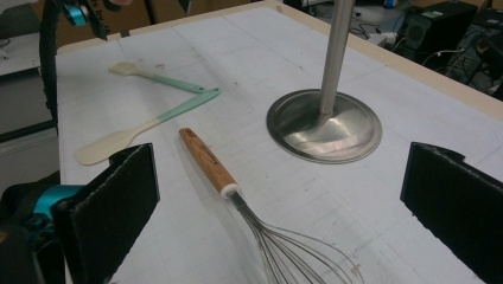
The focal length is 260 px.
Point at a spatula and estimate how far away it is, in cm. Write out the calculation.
Pixel: (93, 153)
Endpoints: (77, 160), (220, 92)
Size in the image = √((220 - 77)² + (160 - 92)²) = 158 px
Actual size ≈ 20.5 cm
Distance = focal length × actual size / size in the image = 260 × 20.5 / 158 = 33.7 cm
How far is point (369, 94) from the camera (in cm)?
38.1
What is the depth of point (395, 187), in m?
0.262
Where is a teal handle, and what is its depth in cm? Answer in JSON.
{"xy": [178, 84], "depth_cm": 41.0}
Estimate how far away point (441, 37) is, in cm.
140.4
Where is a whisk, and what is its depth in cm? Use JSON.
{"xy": [295, 262], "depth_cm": 21.4}
